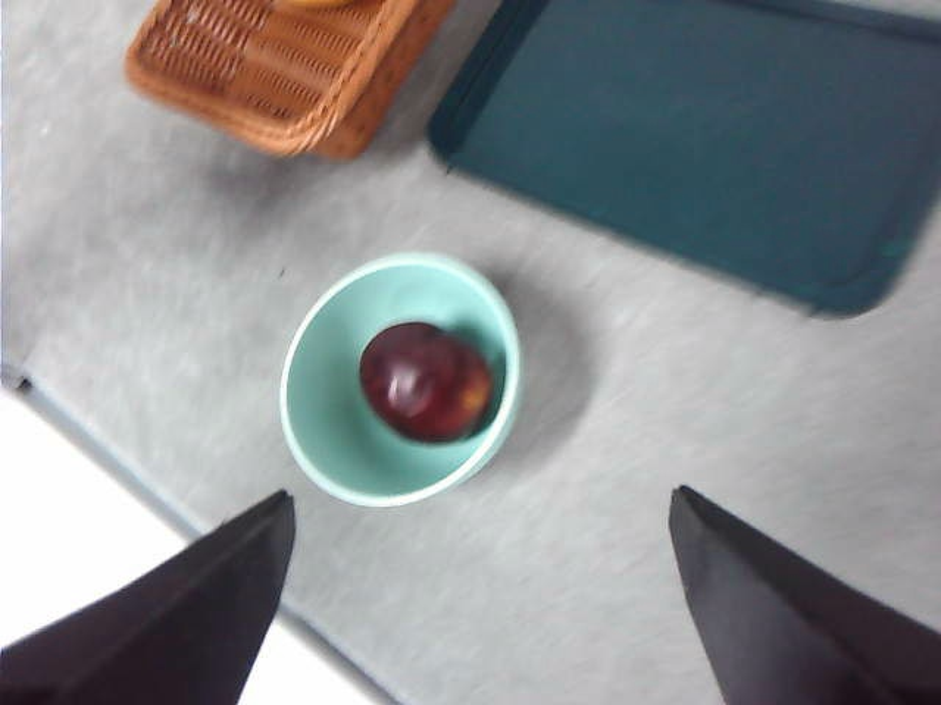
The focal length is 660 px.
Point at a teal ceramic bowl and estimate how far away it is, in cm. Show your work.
Pixel: (344, 447)
Opposite edges: (399, 254), (399, 504)
Apparent span = 504 - 254 = 250 px
Actual span ~ 12.2 cm
Distance from the camera = focal length * actual span / apparent span = 660 * 12.2 / 250 = 32.2 cm
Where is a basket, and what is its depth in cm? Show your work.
Pixel: (285, 77)
Opposite edges: (130, 79), (403, 79)
Apparent span = 403 - 130 = 273 px
Actual span ~ 17.6 cm
Distance from the camera = focal length * actual span / apparent span = 660 * 17.6 / 273 = 42.5 cm
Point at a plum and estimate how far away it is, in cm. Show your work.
Pixel: (427, 381)
Opposite edges: (363, 352), (483, 412)
Apparent span = sqrt((483 - 363)**2 + (412 - 352)**2) = 134 px
Actual span ~ 6.4 cm
Distance from the camera = focal length * actual span / apparent span = 660 * 6.4 / 134 = 31.5 cm
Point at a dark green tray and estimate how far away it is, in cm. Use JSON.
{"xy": [756, 138], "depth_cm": 33.8}
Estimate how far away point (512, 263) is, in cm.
36.6
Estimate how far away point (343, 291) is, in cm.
33.8
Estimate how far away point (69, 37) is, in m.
0.575
